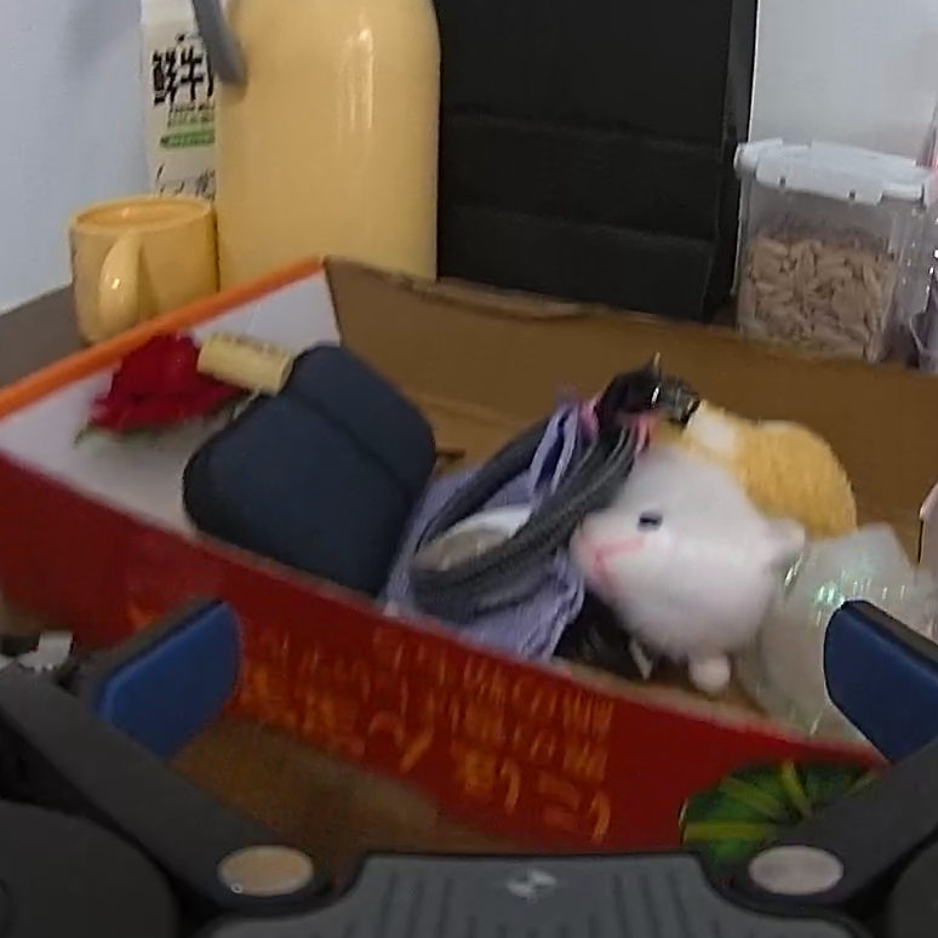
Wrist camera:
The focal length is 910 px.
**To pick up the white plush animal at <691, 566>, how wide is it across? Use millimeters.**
54

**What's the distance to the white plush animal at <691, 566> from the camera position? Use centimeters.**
24.4

